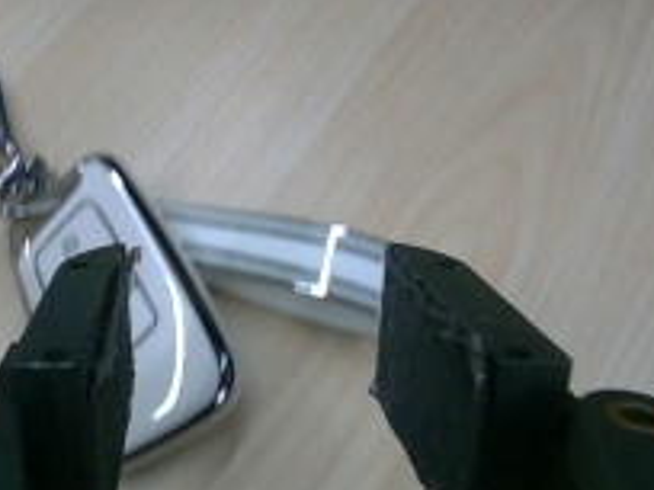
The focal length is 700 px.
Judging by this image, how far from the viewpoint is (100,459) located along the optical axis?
0.239 feet

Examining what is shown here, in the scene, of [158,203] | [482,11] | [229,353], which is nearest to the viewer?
[229,353]

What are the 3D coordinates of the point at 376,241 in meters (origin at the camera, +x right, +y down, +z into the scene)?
(0.010, -0.001, 0.161)

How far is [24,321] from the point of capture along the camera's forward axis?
0.161 metres

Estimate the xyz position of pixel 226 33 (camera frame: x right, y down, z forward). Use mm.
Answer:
(-30, -63, 206)

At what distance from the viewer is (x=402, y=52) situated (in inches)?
8.38

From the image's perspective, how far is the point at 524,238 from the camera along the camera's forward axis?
0.632 feet

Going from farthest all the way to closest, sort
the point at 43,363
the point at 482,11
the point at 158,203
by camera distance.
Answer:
the point at 482,11
the point at 158,203
the point at 43,363

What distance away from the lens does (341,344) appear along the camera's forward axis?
173 mm

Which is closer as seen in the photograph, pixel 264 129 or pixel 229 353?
pixel 229 353

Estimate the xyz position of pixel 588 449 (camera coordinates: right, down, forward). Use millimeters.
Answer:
(24, 19, 70)

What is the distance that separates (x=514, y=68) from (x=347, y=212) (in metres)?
0.071

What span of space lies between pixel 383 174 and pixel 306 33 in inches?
2.03

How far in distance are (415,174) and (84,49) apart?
102 millimetres

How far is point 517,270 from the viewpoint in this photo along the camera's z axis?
0.189 metres

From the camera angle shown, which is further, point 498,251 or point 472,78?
point 472,78

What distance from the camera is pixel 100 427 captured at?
7.3cm

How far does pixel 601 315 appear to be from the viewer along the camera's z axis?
18.7 centimetres

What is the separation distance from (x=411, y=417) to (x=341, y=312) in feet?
0.218

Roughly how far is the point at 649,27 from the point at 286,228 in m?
0.140

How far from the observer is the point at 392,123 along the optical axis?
0.202m

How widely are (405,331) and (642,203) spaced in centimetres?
13.0

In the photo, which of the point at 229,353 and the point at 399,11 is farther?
the point at 399,11
